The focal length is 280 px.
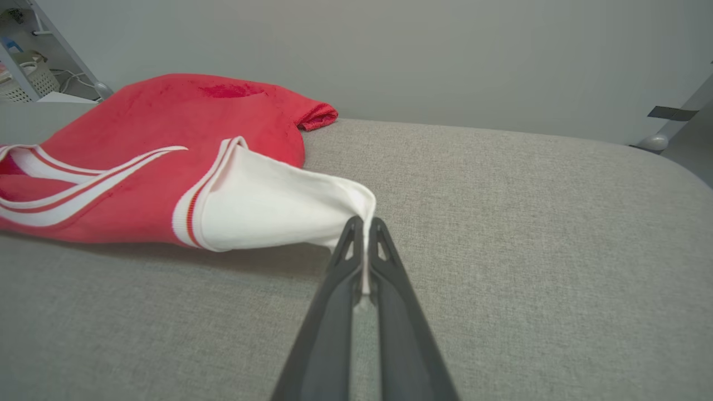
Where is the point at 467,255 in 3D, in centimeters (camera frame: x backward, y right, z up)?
(-19.1, 7.8, -4.0)

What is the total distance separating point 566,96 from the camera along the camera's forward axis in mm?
425

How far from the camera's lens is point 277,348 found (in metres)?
0.158

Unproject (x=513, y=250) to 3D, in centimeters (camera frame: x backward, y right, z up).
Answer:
(-19.3, 11.3, -3.7)

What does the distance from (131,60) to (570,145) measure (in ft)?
2.616

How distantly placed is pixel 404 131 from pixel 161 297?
0.257 meters

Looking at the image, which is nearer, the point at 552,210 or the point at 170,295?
the point at 170,295

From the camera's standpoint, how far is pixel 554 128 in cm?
47.1

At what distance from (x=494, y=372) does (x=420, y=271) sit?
6.8 centimetres

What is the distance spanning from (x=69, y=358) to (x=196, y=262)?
91 millimetres

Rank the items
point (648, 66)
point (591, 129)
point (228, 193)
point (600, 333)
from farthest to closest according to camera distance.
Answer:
1. point (591, 129)
2. point (648, 66)
3. point (600, 333)
4. point (228, 193)

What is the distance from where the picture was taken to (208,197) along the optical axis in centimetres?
13.8

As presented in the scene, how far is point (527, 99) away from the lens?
44.3 centimetres

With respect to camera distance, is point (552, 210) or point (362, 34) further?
point (362, 34)

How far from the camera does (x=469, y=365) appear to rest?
5.92 inches

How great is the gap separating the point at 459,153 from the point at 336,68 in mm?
314

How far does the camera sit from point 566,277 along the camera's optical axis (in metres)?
0.180

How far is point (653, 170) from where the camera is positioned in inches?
9.76

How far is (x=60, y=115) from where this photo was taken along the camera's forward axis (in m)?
0.346

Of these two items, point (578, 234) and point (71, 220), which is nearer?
point (71, 220)

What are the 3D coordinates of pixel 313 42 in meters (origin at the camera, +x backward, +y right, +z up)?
(-0.450, -0.071, 0.262)

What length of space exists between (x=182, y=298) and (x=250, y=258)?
49 millimetres

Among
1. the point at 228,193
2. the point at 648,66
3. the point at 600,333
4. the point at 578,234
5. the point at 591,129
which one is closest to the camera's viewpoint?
the point at 228,193
